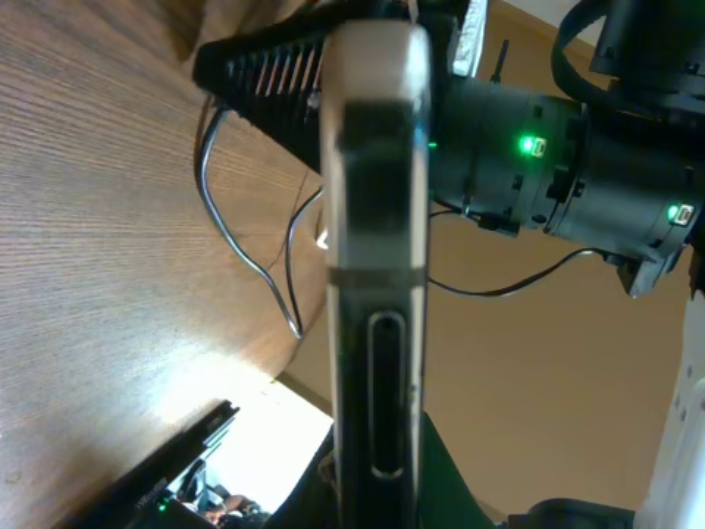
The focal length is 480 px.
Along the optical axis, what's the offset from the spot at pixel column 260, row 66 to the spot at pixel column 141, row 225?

about 6.3 cm

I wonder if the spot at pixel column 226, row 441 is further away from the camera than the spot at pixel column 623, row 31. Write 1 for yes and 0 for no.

1

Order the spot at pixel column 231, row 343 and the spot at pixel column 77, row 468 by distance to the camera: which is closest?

the spot at pixel column 77, row 468

